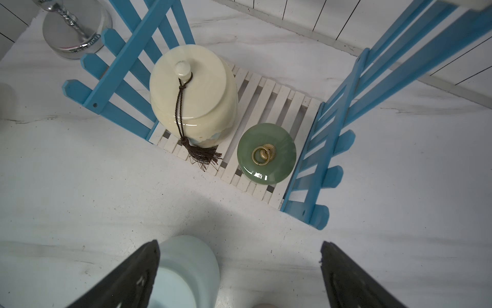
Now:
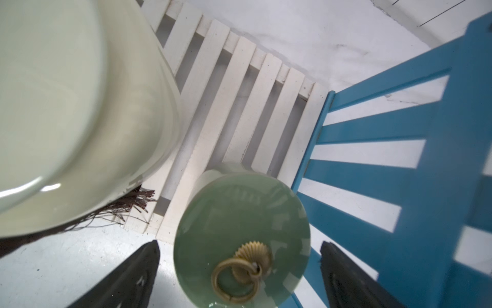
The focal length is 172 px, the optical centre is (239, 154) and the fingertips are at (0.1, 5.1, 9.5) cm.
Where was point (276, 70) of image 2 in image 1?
[287, 93]
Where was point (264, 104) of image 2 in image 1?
[280, 111]
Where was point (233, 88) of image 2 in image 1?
[263, 103]
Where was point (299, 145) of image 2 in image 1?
[303, 133]
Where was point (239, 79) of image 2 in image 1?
[266, 99]
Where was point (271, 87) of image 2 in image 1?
[284, 102]
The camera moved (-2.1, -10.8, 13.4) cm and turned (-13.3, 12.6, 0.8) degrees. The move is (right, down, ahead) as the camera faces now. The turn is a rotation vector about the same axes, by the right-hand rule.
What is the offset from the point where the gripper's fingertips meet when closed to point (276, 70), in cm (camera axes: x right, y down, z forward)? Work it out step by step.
In image 1: (287, 93)
Lens distortion: small
Corrected for the turn = (287, 93) rotated by (13.3, -12.6, -0.8) degrees = (250, 46)
Parallax in x = 250 − 276 = -26 px
Pixels from centre = 250 − 239 = 11 px
Depth = (focal length × move right − pixels from centre × move ahead) ÷ parallax = (172 × (-2.1) − 11 × 13.4) ÷ (-26) = (-361.2 − 147.4) ÷ (-26) = -508.6 ÷ (-26) = 19.6 cm
Right of the camera ≈ 4.1 cm
Down from the camera ≈ -8.9 cm
From the fingertips = (right, down, depth) − fingertips = (4.1, -8.9, 19.6) − (0.1, 5.1, 9.5) = (4.0, -14.0, 10.1) cm
Would closing now pinch that exact spot? no
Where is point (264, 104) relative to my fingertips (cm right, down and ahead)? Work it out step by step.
In image 1: (280, 111)
Lens distortion: small, but non-square pixels can throw off triangulation
Depth ≈ 18.7 cm
Right of the camera ≈ 2.7 cm
Down from the camera ≈ -5.1 cm
From the fingertips = (right, down, depth) − fingertips = (2.7, -5.1, 18.7) − (0.1, 5.1, 9.5) = (2.6, -10.2, 9.2) cm
Would closing now pinch that exact spot? no
